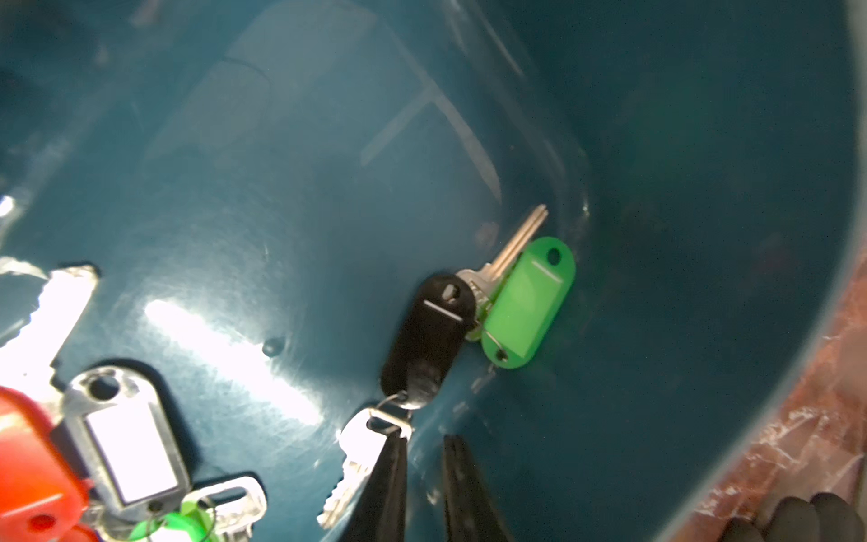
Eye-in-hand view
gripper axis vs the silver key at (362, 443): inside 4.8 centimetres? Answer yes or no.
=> yes
